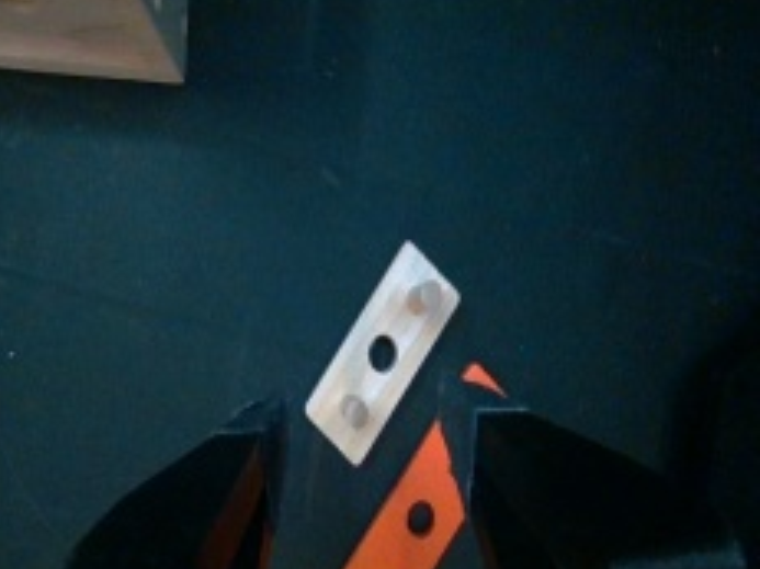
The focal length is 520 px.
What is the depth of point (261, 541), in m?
0.120
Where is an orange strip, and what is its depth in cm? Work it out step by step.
Position in the image: (393, 560)
Edge pixels: (371, 530), (433, 567)
Size in pixels = √((433 − 371)² + (567 − 530)²) = 72 px
Physical size ≈ 3.1 cm
Depth = focal length × physical size / size in pixels = 520 × 3.1 / 72 = 22.4 cm
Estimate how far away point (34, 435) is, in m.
0.232
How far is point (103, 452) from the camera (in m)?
0.233
